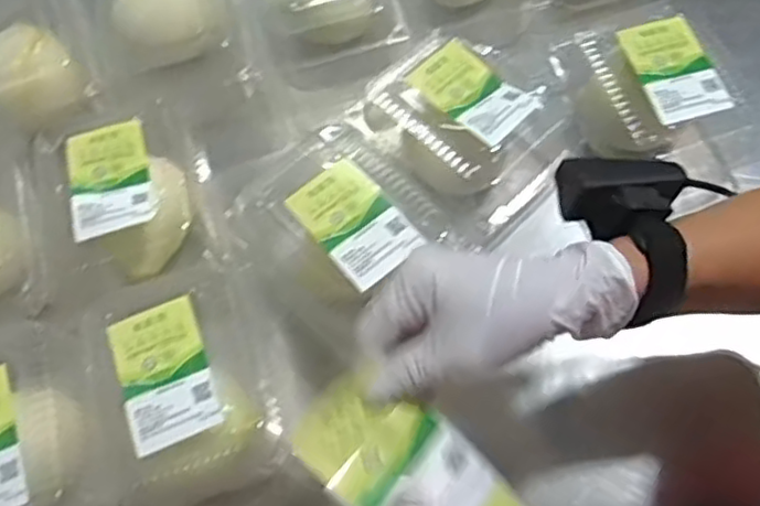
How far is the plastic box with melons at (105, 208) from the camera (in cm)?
61.3
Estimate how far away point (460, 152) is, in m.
0.595
